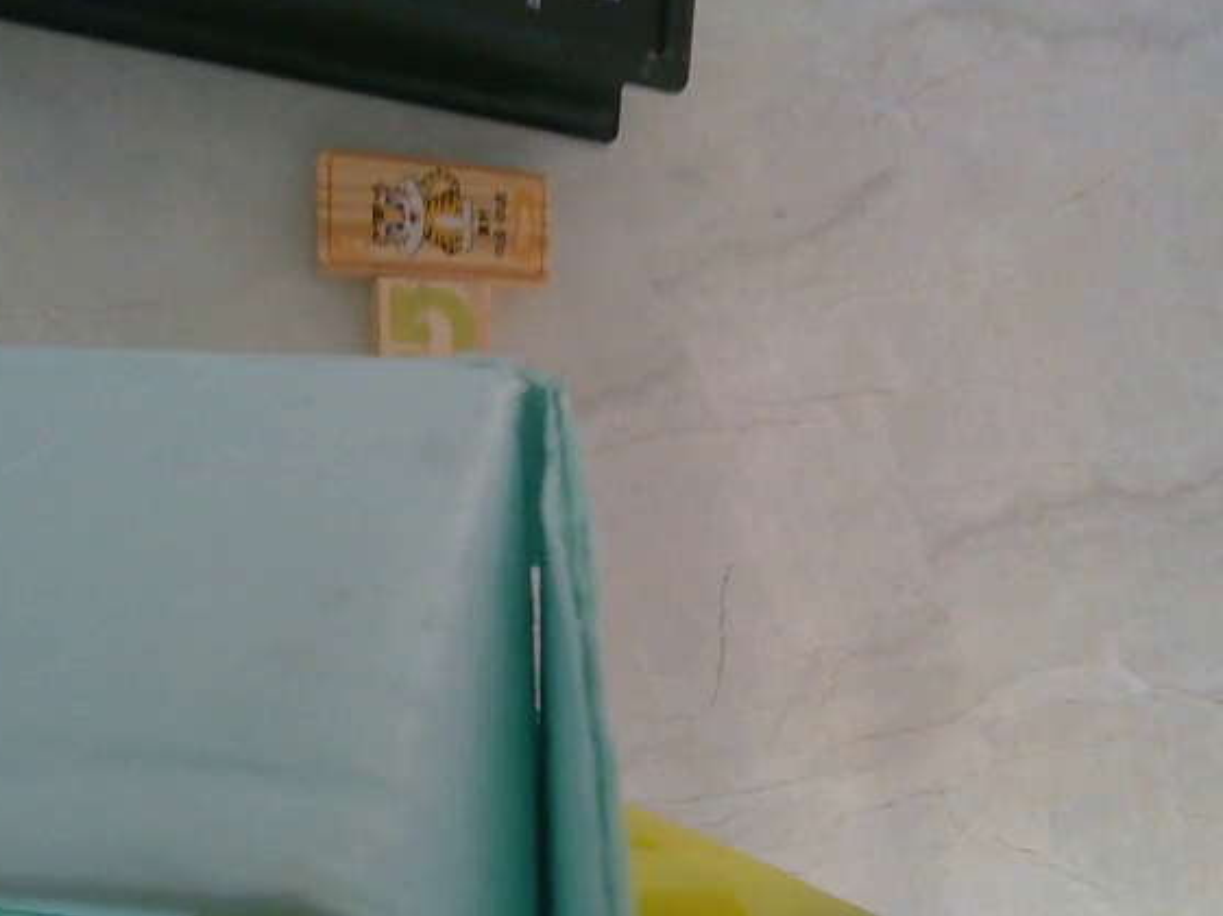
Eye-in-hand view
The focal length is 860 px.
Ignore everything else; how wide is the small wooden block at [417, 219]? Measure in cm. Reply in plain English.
Width-wise, the small wooden block at [417, 219] comes in at 2.8 cm.

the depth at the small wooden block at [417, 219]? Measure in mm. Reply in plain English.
From the viewpoint of this photo, the small wooden block at [417, 219] is 213 mm away.

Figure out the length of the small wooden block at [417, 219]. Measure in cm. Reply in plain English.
The length of the small wooden block at [417, 219] is about 5.8 cm.

